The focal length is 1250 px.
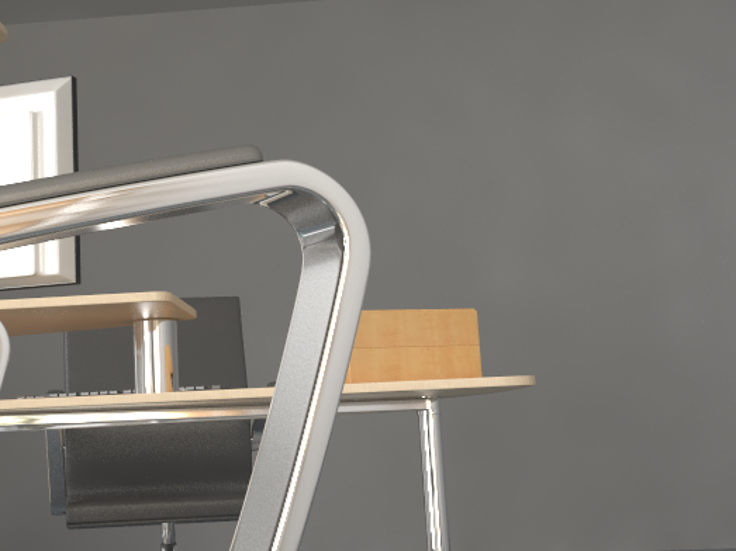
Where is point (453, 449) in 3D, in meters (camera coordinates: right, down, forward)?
(0.43, 0.88, 6.45)

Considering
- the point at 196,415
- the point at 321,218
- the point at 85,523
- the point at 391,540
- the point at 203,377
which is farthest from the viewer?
the point at 391,540

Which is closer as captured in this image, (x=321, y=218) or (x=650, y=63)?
(x=321, y=218)

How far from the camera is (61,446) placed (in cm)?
286

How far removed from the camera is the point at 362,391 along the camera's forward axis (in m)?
1.92

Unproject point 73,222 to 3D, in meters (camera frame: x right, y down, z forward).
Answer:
(-0.12, -0.02, 0.51)

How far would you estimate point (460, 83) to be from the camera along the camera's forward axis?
6682mm

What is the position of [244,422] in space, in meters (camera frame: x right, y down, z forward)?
(-0.33, 0.39, 3.28)

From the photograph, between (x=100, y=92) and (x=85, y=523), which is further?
(x=100, y=92)

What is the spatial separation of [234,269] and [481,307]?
51.2 inches

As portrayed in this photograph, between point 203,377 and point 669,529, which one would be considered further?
point 669,529

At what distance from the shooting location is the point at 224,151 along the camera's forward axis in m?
0.56

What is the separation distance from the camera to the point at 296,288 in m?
6.55

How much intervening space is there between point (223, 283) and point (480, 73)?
1763mm

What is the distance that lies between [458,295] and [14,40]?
9.20 ft

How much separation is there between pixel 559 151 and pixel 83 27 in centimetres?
266

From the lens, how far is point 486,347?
21.4 feet

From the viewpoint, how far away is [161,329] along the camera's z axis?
221cm

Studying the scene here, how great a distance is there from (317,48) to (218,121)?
26.2 inches

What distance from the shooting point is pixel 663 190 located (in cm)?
660

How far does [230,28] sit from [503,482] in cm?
279

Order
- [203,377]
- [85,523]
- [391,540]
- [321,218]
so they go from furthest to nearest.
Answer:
[391,540] > [203,377] > [85,523] > [321,218]

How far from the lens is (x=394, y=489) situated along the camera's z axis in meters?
6.42
